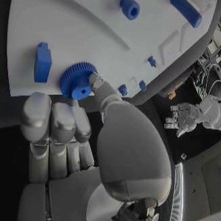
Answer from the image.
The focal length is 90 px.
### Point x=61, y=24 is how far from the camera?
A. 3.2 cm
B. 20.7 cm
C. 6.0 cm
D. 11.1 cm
C. 6.0 cm

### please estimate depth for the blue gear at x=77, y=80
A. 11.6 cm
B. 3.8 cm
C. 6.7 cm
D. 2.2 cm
A. 11.6 cm

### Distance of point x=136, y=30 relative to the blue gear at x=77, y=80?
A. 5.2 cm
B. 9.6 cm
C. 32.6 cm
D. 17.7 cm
B. 9.6 cm

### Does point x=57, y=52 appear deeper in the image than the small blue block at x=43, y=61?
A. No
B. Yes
B. Yes

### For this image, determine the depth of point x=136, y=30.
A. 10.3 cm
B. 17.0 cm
A. 10.3 cm

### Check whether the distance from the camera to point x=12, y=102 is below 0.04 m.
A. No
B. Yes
A. No

